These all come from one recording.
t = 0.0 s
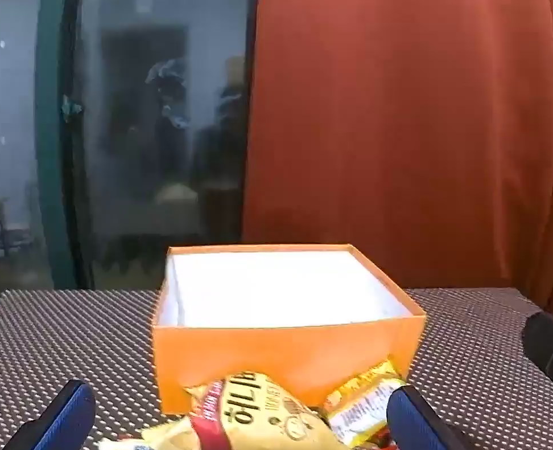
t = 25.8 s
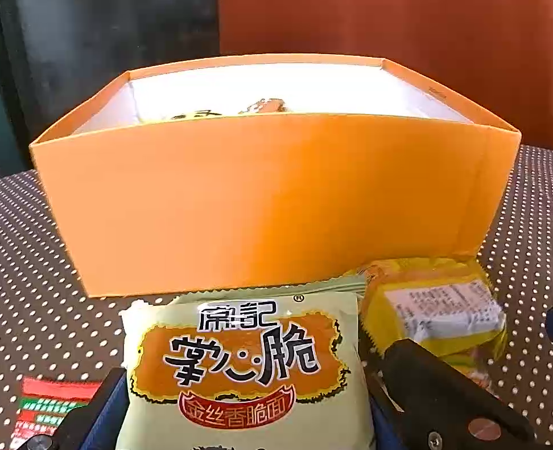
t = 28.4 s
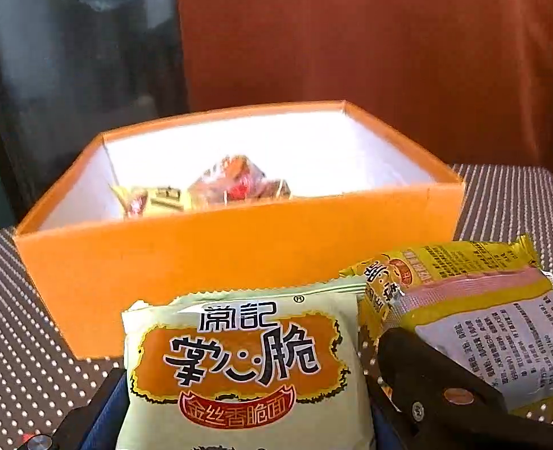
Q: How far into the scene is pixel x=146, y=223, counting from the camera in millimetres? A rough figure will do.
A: Estimated at 163 millimeters.
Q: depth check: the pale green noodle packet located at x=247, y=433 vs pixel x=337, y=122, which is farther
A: Pixel x=337, y=122 is the more distant one.
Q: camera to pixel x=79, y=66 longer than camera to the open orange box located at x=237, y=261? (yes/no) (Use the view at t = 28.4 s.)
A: yes
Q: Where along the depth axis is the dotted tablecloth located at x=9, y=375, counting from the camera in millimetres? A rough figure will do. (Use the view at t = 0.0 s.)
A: Around 329 millimeters.
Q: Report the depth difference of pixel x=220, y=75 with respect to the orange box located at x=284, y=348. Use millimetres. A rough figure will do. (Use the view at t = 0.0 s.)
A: Pixel x=220, y=75 is farther by 359 millimeters.
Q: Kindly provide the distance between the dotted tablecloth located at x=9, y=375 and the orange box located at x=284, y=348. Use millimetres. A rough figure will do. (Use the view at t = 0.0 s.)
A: Estimated: 365 millimeters.
